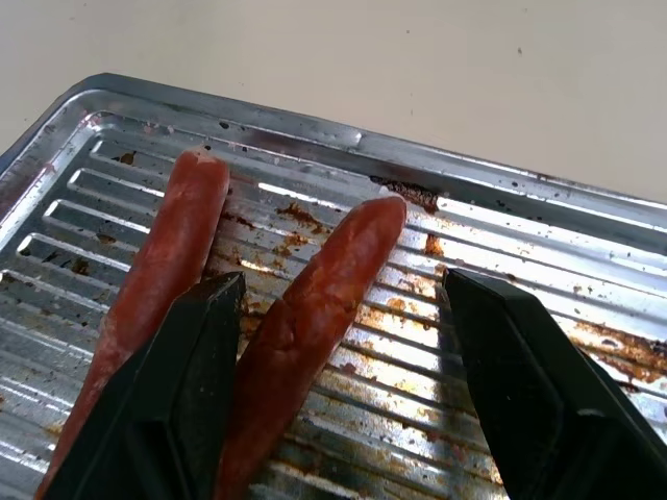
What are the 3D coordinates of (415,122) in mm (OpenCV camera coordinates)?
(29, -42, 136)

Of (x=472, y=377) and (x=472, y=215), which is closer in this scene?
(x=472, y=377)

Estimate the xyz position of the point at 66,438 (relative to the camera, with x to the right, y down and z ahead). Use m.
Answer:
(-0.054, 0.039, 0.085)

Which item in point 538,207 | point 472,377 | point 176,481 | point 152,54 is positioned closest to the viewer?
point 176,481

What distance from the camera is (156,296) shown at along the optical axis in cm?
9.8

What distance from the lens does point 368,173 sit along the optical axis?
12.4 centimetres

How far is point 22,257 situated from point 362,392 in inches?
4.02

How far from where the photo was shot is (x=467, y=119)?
136 millimetres

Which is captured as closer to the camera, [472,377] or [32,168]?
[472,377]

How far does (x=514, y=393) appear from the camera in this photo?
72mm

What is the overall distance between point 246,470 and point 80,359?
5.2 centimetres

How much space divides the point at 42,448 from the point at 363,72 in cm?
14.4

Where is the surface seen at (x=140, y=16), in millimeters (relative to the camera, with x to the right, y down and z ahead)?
(-75, -94, 164)

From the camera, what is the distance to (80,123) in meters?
0.136

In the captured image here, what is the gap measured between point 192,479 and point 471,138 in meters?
0.120

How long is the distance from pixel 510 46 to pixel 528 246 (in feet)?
0.266

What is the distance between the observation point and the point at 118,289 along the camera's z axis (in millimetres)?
113

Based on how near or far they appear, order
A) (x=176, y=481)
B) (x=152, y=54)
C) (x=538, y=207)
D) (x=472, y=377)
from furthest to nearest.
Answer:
(x=152, y=54), (x=538, y=207), (x=472, y=377), (x=176, y=481)

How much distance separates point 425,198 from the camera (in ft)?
0.394

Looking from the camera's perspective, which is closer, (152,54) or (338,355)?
(338,355)

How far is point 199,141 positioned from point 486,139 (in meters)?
0.092

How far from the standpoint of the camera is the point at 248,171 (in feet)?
0.417

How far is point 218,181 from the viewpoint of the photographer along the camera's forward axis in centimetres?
11.6
